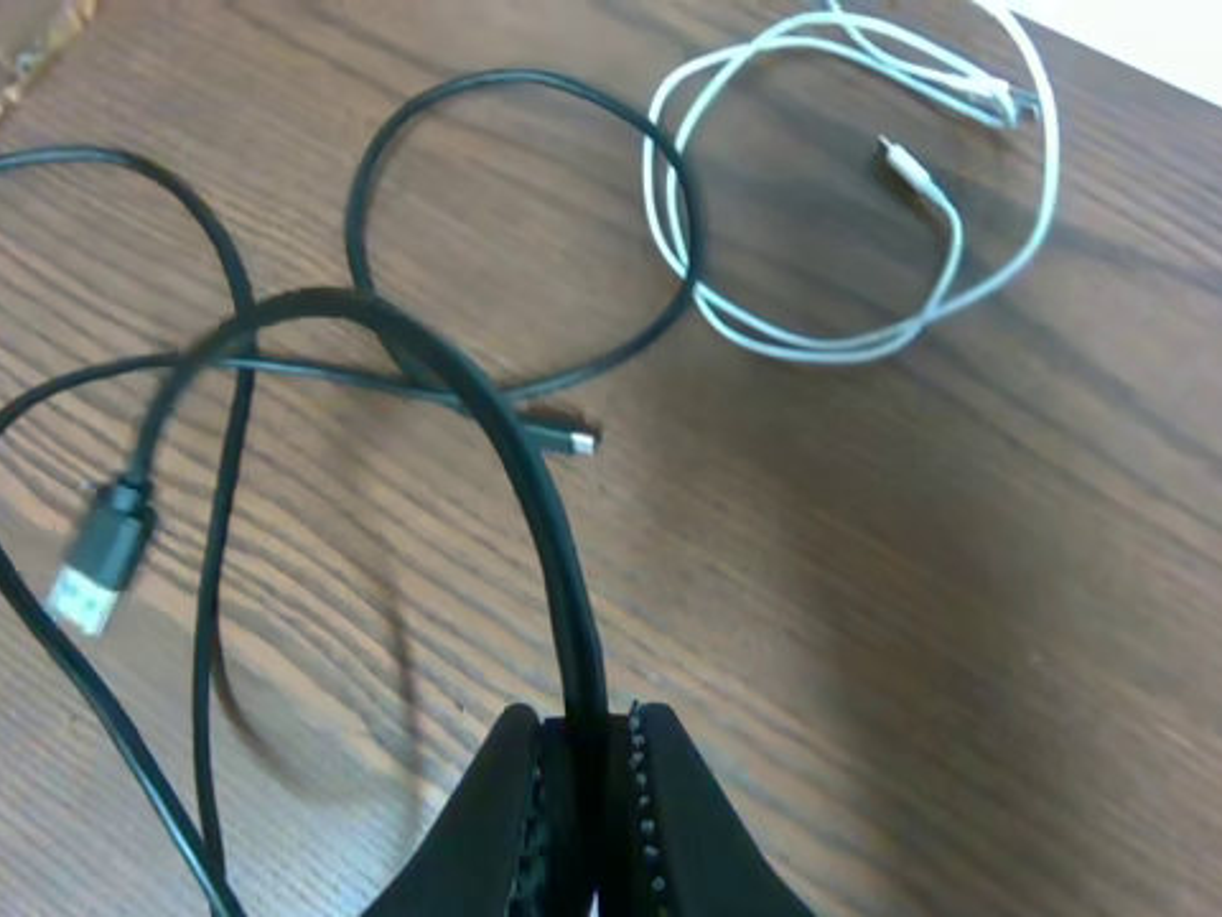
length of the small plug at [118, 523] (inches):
1.9
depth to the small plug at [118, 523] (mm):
269
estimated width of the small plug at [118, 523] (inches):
0.9
